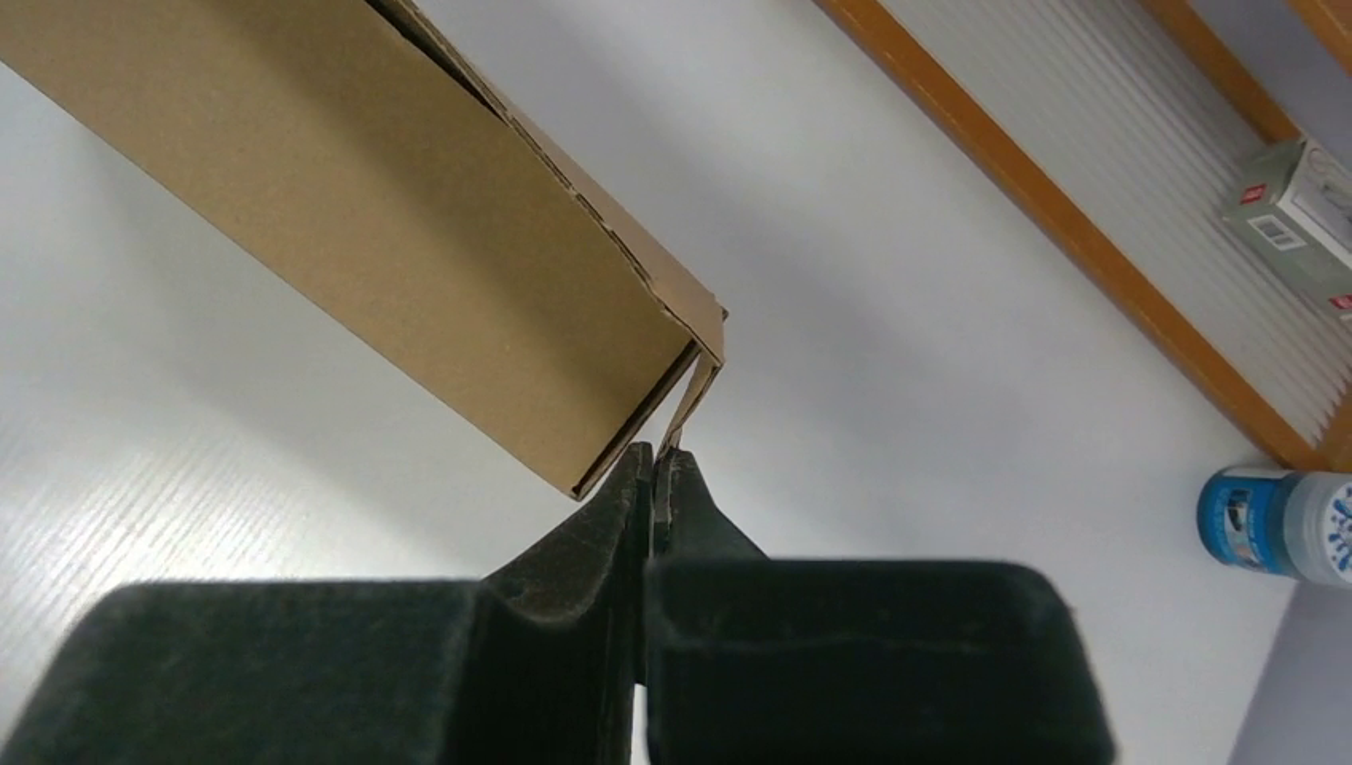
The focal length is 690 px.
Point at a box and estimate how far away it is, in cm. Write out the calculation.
Location: (297, 110)
Opposite edges: (289, 282), (462, 59)
Span in pixels = sqrt((462 - 289)^2 + (282 - 59)^2) = 282 px
Actual span ≈ 6.1 cm
Distance = focal length * actual span / span in pixels = 690 * 6.1 / 282 = 14.9 cm
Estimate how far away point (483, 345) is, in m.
0.16
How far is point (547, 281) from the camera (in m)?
0.16
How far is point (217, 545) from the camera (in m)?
0.29
